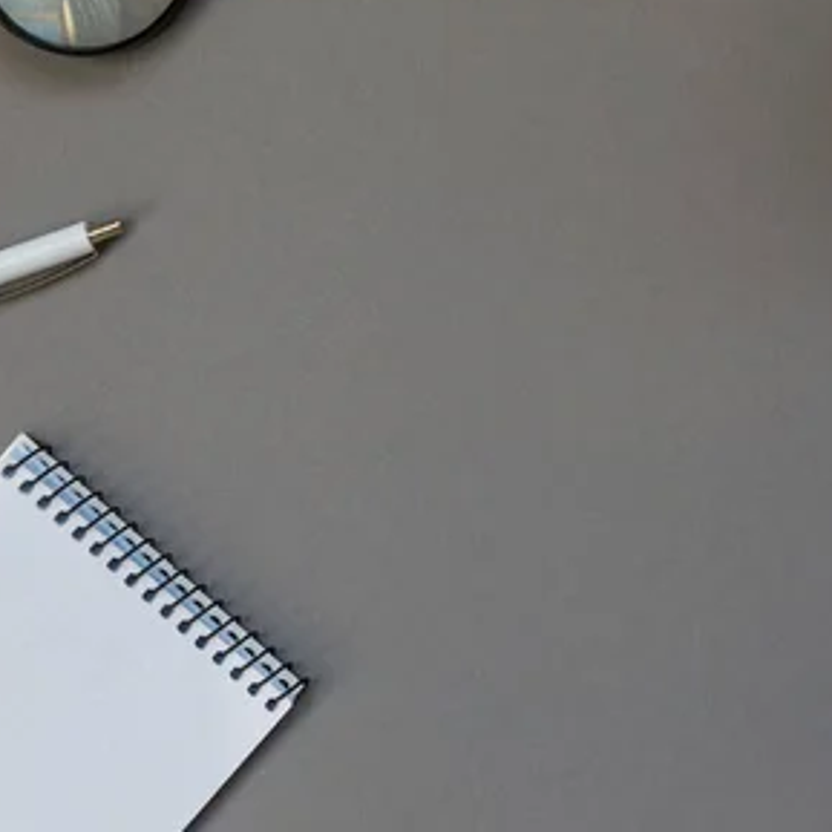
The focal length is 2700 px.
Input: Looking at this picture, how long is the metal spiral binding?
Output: 0.101 m
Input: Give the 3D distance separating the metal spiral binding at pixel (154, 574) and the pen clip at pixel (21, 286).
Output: 0.087 m
